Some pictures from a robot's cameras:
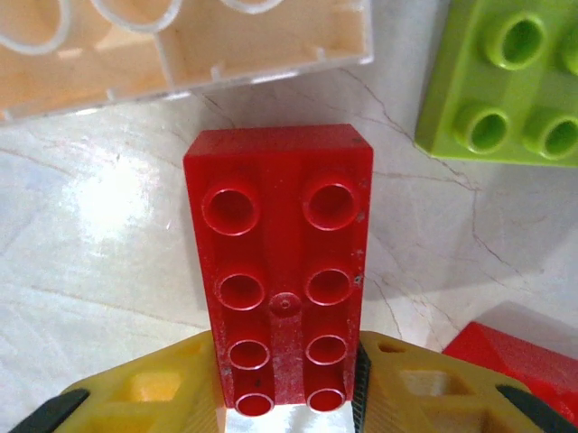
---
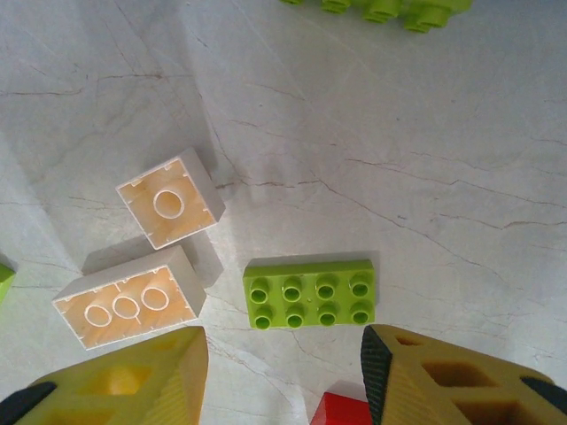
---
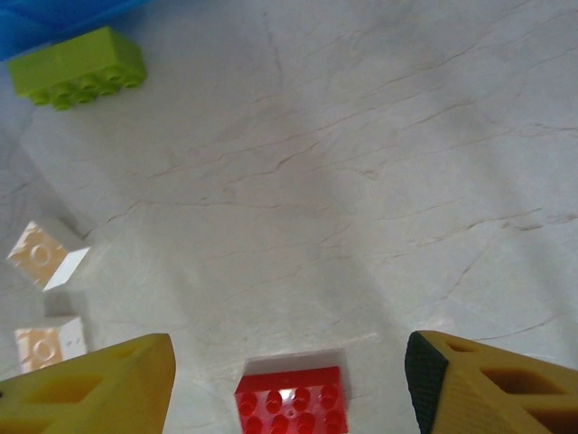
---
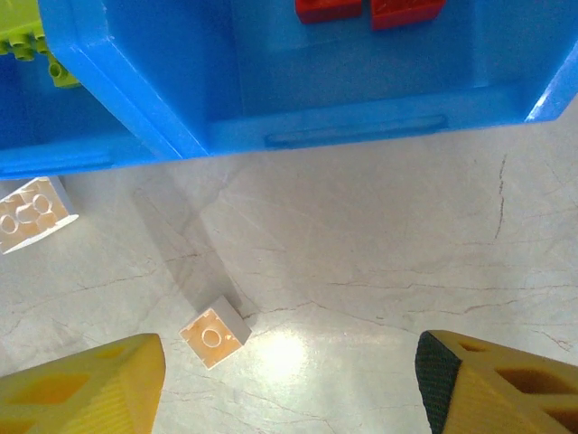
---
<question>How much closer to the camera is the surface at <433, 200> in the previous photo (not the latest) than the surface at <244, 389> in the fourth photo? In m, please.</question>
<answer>0.048m</answer>
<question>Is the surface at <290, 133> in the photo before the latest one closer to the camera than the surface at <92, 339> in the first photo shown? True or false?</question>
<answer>False</answer>
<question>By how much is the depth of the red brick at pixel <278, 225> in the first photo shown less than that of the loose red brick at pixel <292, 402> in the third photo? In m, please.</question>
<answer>0.141m</answer>
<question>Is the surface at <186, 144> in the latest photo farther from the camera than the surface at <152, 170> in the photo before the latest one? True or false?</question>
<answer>False</answer>
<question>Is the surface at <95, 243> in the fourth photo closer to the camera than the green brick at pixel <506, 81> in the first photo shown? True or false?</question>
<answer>False</answer>
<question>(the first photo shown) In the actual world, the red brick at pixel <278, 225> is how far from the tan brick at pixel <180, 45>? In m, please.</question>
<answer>About 0.040m</answer>
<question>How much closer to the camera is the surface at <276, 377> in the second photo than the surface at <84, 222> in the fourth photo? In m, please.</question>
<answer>0.047m</answer>
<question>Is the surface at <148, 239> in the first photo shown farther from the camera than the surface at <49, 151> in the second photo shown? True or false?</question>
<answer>False</answer>
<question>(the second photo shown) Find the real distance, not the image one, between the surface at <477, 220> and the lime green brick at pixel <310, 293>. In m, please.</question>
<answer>About 0.086m</answer>
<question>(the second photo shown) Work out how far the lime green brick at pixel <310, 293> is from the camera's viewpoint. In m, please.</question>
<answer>About 0.171m</answer>
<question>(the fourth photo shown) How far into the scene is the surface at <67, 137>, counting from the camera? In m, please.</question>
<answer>About 0.236m</answer>
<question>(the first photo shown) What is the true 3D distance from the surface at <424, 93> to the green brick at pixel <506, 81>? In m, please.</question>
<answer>About 0.016m</answer>
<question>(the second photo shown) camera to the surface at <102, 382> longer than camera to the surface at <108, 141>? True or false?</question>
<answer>False</answer>
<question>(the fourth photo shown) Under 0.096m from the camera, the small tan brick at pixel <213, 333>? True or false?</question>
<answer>False</answer>
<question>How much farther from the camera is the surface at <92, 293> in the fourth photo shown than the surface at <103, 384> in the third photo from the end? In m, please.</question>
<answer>0.194m</answer>
